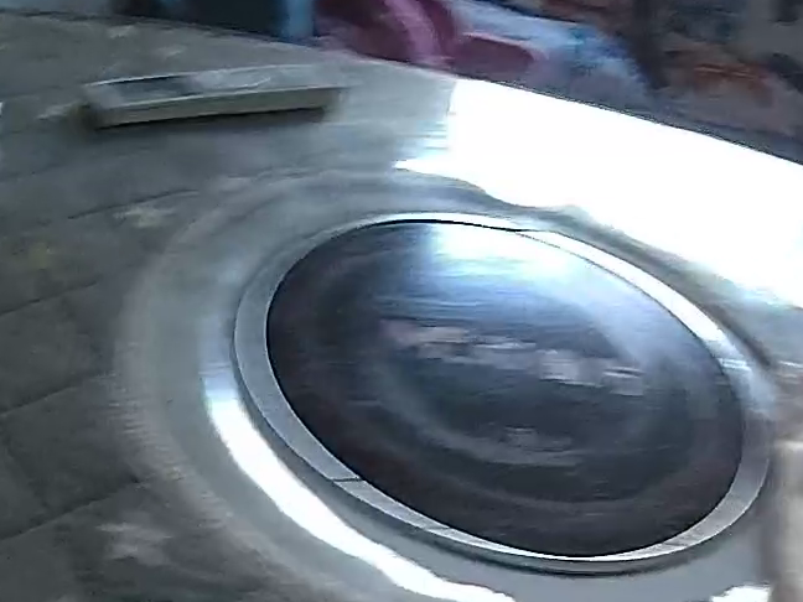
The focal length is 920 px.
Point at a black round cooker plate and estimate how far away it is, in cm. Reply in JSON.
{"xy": [485, 375], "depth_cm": 38.2}
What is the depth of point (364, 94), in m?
0.59
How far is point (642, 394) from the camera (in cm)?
38.9
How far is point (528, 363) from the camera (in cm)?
39.3
